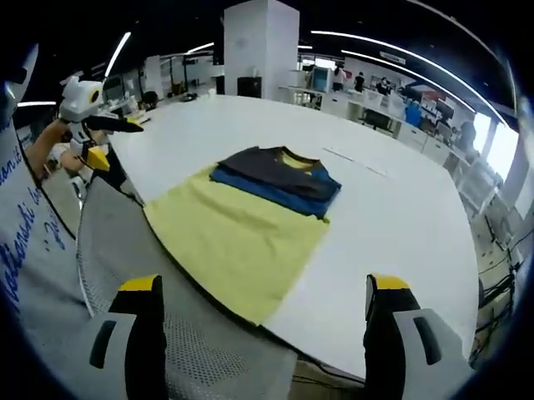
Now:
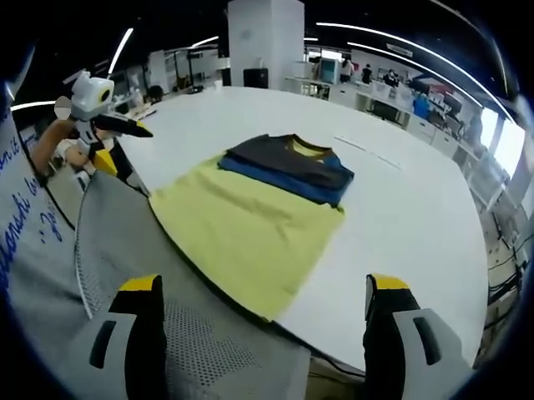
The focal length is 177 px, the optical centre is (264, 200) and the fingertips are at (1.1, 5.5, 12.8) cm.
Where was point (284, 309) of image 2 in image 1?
[271, 314]
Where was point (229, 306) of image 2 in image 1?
[219, 311]
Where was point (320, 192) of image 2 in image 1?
[307, 204]
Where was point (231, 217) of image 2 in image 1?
[221, 227]
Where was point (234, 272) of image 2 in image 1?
[224, 280]
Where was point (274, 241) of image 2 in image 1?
[262, 251]
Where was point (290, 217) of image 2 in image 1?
[278, 228]
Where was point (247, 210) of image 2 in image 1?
[236, 221]
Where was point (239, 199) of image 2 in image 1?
[229, 210]
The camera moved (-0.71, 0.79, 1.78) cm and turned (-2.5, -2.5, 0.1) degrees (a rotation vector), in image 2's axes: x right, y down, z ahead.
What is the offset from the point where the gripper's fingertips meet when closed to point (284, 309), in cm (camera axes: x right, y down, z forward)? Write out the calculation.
In image 1: (271, 314)
Lens distortion: too large to triangulate
Depth by eye ≈ 20.4 cm
Right of the camera ≈ 2.7 cm
Down from the camera ≈ 14.7 cm
Offset = (right, down, depth) − fingertips = (2.7, 14.7, 20.4) − (1.1, 5.5, 12.8) = (1.6, 9.2, 7.6) cm
If I closed now, would that point be between the fingertips? no
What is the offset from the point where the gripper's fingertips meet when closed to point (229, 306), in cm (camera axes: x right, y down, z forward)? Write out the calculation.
In image 1: (219, 311)
Lens distortion: too large to triangulate
Depth by eye ≈ 20.9 cm
Right of the camera ≈ -4.8 cm
Down from the camera ≈ 14.6 cm
Offset = (right, down, depth) − fingertips = (-4.8, 14.6, 20.9) − (1.1, 5.5, 12.8) = (-5.9, 9.1, 8.1) cm
If I closed now, would that point be between the fingertips? no
